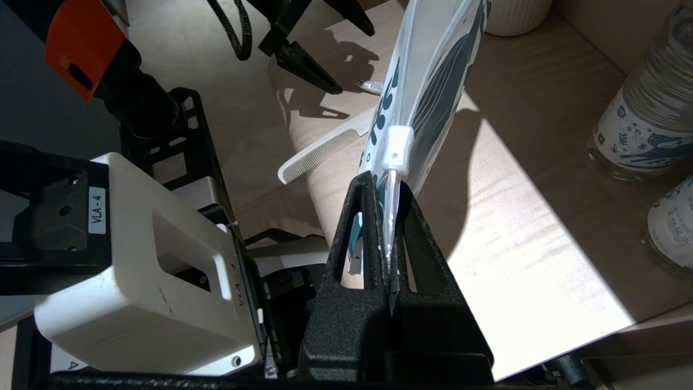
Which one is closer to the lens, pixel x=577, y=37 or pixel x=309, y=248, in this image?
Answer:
That would be pixel x=577, y=37.
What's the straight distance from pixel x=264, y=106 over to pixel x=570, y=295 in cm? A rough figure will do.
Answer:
Around 151 centimetres.
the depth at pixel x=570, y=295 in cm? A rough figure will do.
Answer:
The camera is 28 centimetres from pixel x=570, y=295.
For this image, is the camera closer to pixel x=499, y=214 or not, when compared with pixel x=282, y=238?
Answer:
yes
